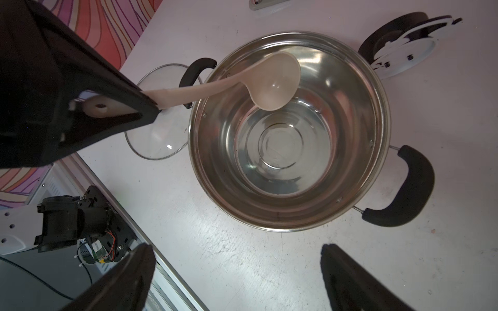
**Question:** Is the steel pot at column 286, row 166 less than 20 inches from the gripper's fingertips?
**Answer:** Yes.

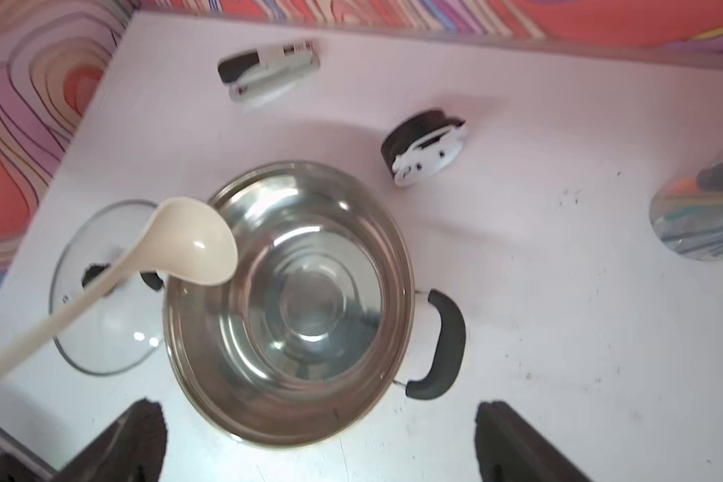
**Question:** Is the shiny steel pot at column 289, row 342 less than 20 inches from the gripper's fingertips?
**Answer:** Yes.

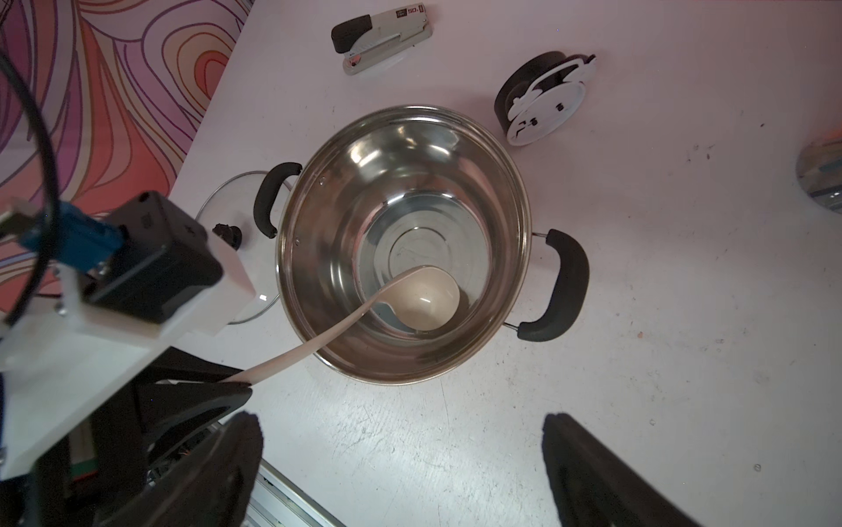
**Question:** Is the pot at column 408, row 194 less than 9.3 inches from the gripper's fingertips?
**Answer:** No.

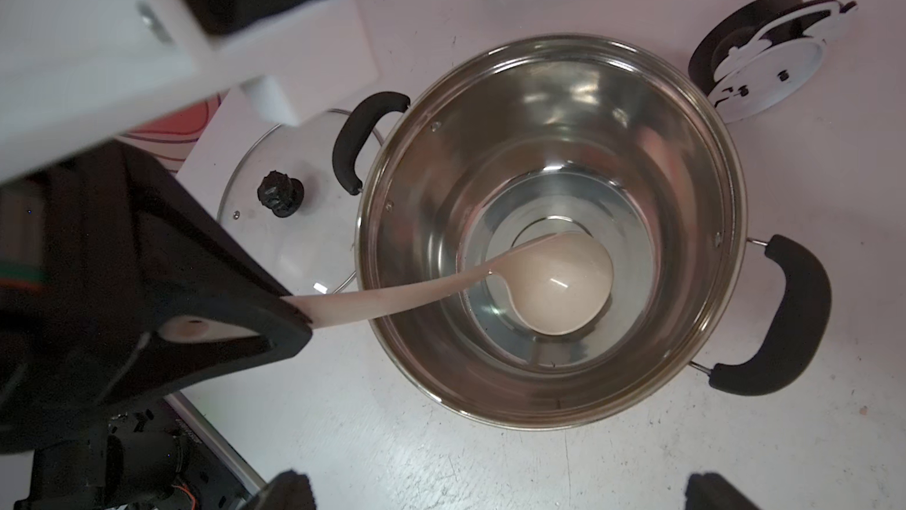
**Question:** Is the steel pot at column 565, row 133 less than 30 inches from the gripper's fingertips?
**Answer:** Yes.

